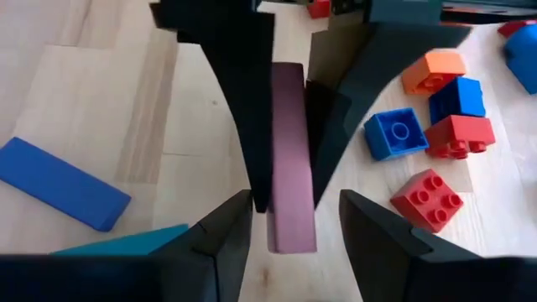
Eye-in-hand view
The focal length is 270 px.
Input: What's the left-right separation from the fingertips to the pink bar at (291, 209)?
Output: Left by 0.3 cm.
